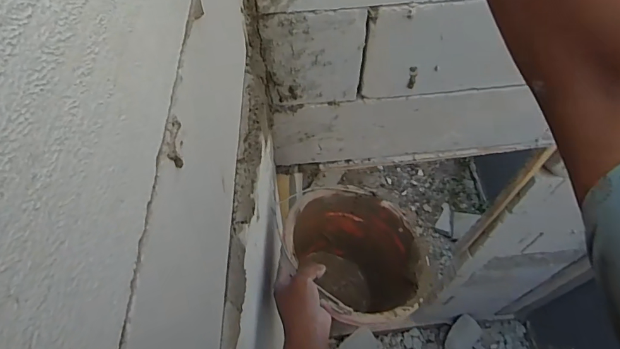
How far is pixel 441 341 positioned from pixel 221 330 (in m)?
2.528

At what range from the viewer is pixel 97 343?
174mm

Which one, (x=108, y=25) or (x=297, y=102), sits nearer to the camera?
(x=108, y=25)

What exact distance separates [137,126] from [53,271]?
0.095 meters

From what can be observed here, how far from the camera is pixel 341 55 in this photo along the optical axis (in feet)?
2.194

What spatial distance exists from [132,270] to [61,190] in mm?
69

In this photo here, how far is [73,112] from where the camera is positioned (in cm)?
16.0

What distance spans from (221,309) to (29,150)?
0.292 meters

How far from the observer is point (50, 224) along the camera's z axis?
145mm

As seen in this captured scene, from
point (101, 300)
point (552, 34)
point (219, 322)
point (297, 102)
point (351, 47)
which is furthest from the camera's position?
point (297, 102)

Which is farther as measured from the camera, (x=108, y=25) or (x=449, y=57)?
(x=449, y=57)

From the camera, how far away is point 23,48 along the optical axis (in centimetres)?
13.3

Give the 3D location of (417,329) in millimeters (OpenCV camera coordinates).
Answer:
(674, 977, 2648)

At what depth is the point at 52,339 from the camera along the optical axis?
0.475 feet

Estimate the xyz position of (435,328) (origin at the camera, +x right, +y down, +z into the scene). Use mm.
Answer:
(786, 960, 2623)

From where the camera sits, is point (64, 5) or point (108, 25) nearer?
point (64, 5)

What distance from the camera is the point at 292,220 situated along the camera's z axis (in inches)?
25.98

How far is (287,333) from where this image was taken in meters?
0.537

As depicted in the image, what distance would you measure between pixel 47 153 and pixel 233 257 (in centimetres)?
29.8

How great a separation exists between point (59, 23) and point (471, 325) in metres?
2.817

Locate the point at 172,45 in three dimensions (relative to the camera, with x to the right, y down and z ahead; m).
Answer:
(-0.091, -0.085, 0.279)

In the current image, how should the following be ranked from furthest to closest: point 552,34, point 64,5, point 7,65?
point 552,34 → point 64,5 → point 7,65

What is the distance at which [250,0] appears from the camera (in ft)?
1.847
